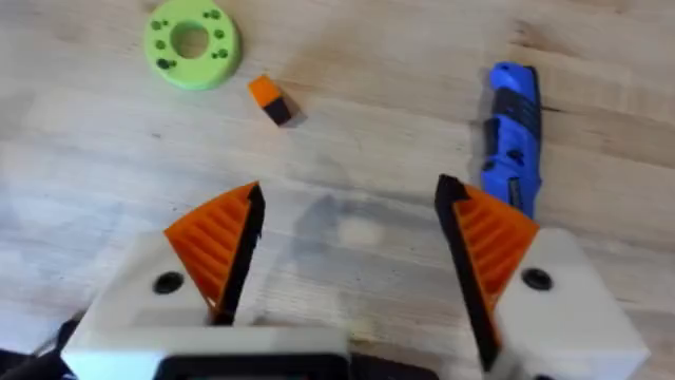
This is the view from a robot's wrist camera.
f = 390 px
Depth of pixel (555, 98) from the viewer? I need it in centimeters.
Roughly 39.8 cm from the viewpoint.
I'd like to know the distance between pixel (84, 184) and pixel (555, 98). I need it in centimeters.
48.3 cm or so.
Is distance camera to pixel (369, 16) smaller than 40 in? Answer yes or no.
Yes.
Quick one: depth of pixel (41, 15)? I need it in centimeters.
Pixel (41, 15) sits about 38.7 cm away.
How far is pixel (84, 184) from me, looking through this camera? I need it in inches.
Maybe 15.0 in.
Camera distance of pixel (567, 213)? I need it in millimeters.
Somewhere near 390 mm.
